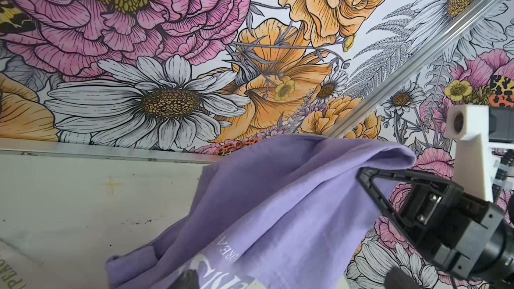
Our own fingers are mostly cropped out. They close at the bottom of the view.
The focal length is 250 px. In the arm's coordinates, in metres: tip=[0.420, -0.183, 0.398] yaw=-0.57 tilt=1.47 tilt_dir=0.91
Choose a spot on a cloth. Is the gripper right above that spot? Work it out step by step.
Cloth: at (284, 211)
Going straight down, the gripper lands: below the picture
Error right in the picture ~ 0.042 m
Error up in the picture ~ 0.095 m
Picture right, in the arm's axes = (cos(yaw), sin(yaw)) = (cos(-0.57), sin(-0.57)) = (0.842, -0.540)
Picture up, in the arm's axes = (-sin(yaw), cos(yaw)) = (0.540, 0.842)
Move = error right * picture right + error up * picture up = 0.042 * (0.842, -0.540) + 0.095 * (0.540, 0.842) = (0.087, 0.057) m
Target = tip + move = (0.420, -0.183) + (0.087, 0.057) = (0.507, -0.126) m
Distance to move = sqrt(0.087**2 + 0.057**2) = 0.104 m
Lined up (within 0.02 m)? 0.104 >= 0.02, so no
